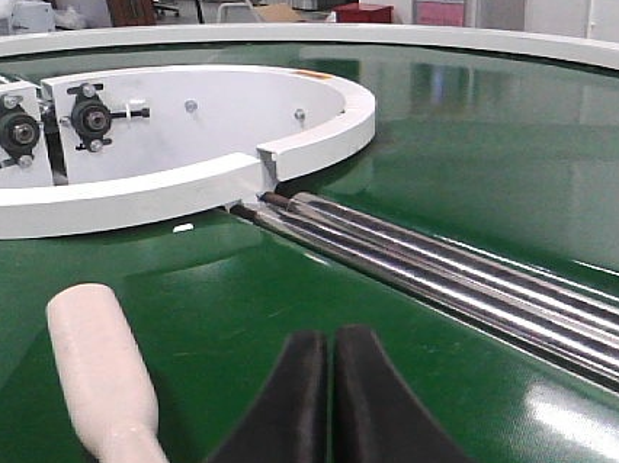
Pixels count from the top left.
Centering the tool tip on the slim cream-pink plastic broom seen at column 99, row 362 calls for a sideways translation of 11 centimeters left.
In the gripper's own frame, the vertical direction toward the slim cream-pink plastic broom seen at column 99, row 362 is down.
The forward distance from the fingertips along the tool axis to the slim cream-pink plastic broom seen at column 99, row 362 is 19 centimeters.
